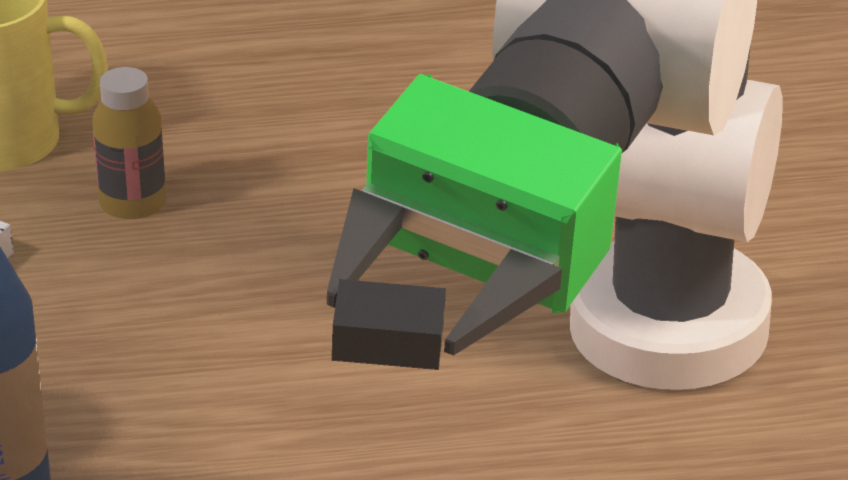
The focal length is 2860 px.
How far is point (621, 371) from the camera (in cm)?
169.4
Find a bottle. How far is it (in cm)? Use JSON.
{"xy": [128, 146], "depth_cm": 180.5}
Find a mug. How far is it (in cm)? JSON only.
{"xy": [35, 80], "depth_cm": 185.9}
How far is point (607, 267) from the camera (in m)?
1.736
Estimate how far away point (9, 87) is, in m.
1.848
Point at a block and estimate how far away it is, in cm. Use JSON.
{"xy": [388, 324], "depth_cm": 113.0}
